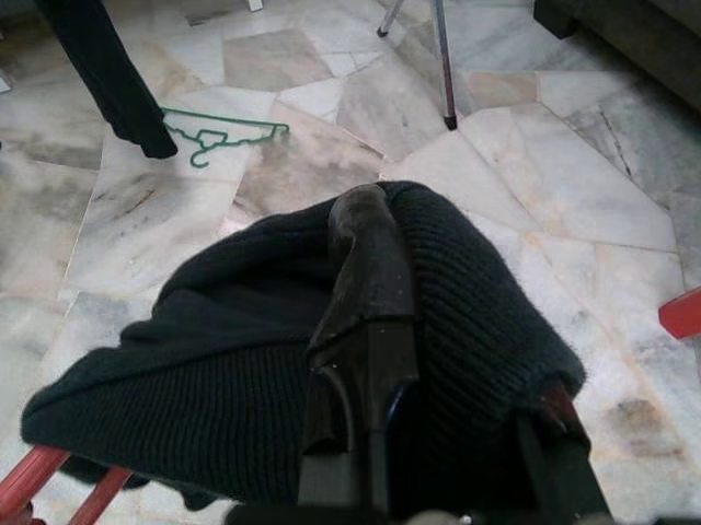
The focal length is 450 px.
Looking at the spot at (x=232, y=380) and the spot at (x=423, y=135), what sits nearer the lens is the spot at (x=232, y=380).
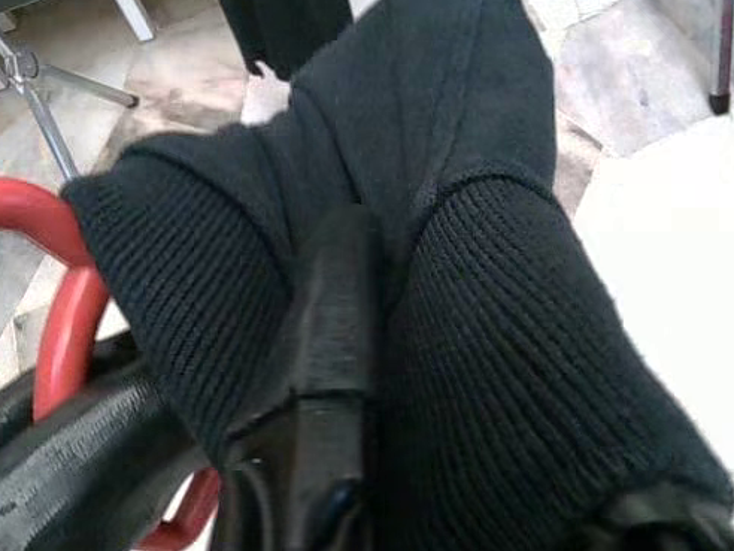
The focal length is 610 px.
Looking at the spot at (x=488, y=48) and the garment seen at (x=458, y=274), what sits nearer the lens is the garment seen at (x=458, y=274).
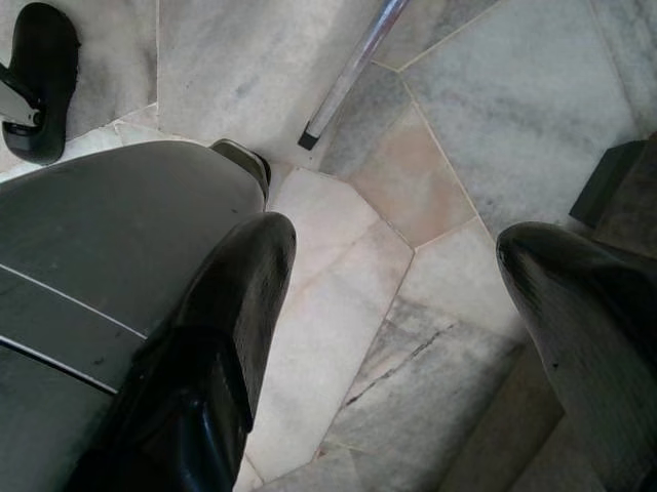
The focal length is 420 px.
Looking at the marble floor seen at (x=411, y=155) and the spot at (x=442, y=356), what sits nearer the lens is the marble floor seen at (x=411, y=155).
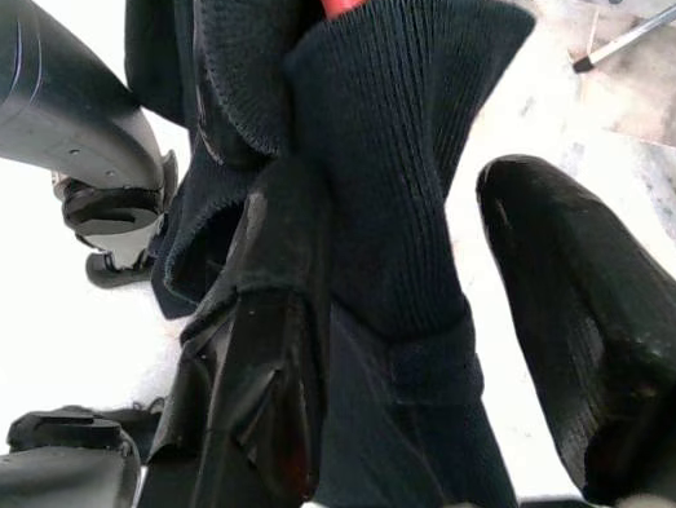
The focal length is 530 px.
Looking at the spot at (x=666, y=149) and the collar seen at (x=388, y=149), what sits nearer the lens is the collar seen at (x=388, y=149).
